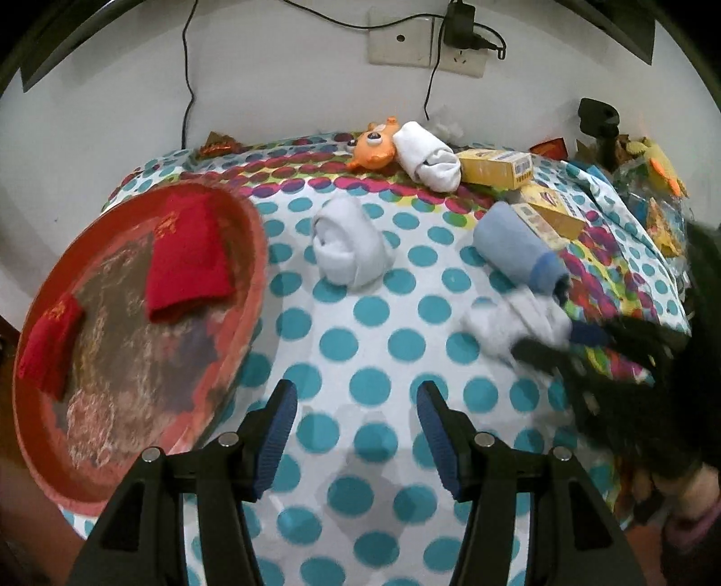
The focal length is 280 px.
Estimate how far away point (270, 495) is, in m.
0.12
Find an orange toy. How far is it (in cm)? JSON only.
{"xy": [374, 147], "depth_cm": 25.2}
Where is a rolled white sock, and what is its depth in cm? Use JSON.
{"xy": [347, 253], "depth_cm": 16.4}
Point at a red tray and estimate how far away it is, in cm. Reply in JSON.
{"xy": [259, 253], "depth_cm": 16.4}
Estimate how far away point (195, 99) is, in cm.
25.9
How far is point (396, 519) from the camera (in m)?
0.12
